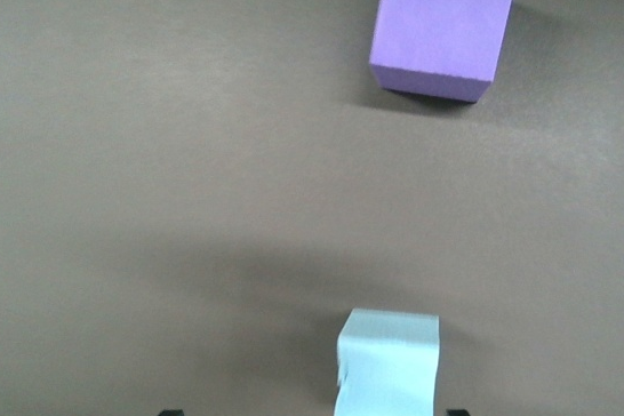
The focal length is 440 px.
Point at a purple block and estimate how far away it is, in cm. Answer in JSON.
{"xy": [440, 38], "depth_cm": 21.7}
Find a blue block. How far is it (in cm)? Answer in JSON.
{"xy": [389, 380], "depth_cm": 24.8}
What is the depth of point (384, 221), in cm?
29.5
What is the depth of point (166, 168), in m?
0.314
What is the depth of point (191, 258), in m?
0.324
